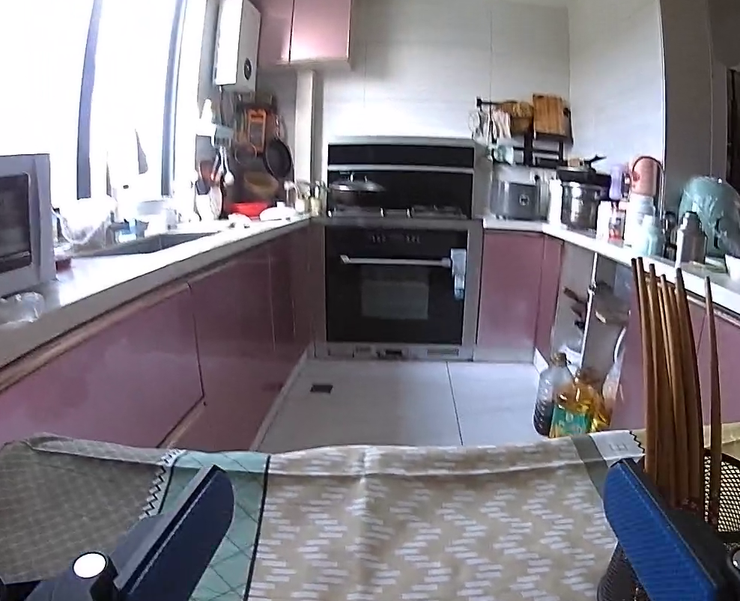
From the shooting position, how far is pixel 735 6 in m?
1.633

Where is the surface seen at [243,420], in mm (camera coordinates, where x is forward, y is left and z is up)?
(1461, 426, -390)

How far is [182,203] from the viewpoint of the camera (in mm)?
2198

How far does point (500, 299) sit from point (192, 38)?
2.177m

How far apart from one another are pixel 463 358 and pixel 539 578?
7.588 feet

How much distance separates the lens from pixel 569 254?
6.488 ft

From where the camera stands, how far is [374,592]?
9.49 inches

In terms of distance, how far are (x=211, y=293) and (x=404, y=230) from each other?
1346 millimetres

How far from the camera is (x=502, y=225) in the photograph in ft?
7.604

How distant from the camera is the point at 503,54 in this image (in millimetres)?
2582

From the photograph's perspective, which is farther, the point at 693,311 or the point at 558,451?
the point at 693,311

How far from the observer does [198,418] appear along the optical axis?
3.624ft

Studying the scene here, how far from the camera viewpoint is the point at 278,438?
174.3 cm

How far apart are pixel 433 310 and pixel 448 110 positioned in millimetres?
1286

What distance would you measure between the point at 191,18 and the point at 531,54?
2061 millimetres

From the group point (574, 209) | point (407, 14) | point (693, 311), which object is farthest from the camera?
point (407, 14)

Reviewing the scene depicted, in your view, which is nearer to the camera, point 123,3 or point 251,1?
point 123,3

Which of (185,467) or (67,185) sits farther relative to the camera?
(67,185)

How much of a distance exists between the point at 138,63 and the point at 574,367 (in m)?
2.390

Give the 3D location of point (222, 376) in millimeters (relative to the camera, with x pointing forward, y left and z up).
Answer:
(1296, 435, -215)

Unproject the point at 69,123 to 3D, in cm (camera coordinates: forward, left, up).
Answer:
(131.9, 109.9, 65.5)

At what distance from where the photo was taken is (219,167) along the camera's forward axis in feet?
7.449

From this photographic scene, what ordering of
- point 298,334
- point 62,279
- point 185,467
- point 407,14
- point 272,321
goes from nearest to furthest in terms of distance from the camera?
point 185,467, point 62,279, point 272,321, point 298,334, point 407,14
